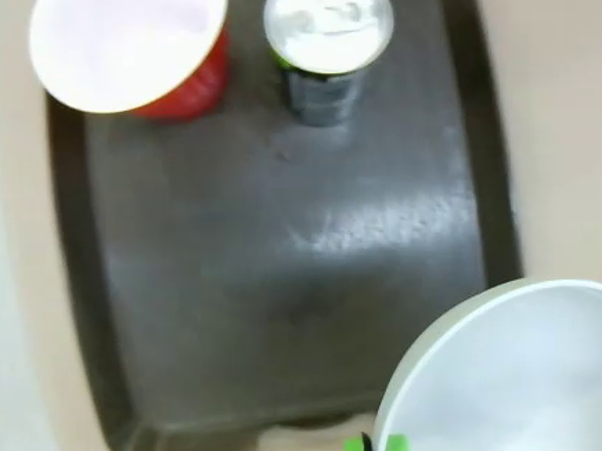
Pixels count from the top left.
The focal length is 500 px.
Of the bowl @ (536, 397) and point (223, 188), which lies nearer to the camera?
the bowl @ (536, 397)

Distance of point (242, 295) from the lens? In cm, please.
Roughly 31.3cm.

Tell me whether point (547, 140) is closer to the camera than point (395, 399).
no

